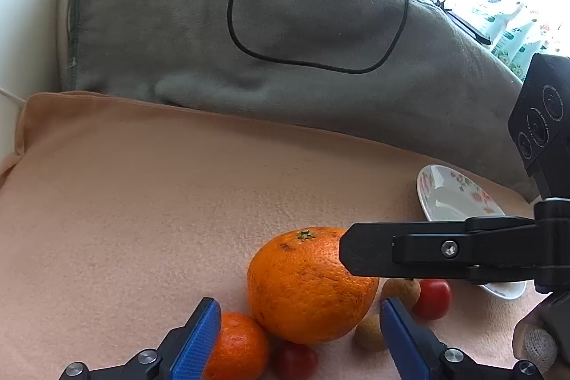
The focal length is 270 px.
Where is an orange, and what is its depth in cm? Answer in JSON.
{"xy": [304, 298], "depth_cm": 11.5}
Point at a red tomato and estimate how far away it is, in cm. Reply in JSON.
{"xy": [435, 292], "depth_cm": 18.2}
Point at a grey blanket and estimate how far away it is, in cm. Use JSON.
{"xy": [149, 35], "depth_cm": 18.4}
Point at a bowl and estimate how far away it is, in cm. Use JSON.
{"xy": [448, 194], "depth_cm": 29.6}
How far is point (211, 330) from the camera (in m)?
0.104
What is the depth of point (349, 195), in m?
0.252
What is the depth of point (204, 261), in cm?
16.8
